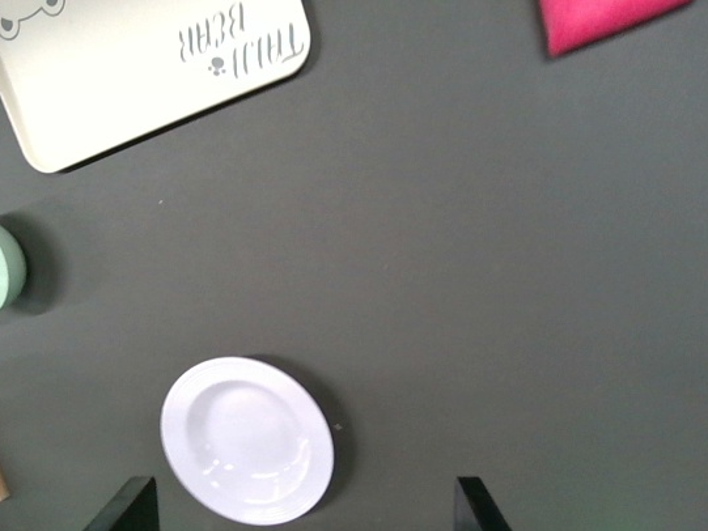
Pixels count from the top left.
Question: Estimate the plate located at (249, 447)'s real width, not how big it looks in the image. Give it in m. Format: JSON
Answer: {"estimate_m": 0.217}

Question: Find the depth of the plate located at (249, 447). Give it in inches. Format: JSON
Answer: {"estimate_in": 24.7}

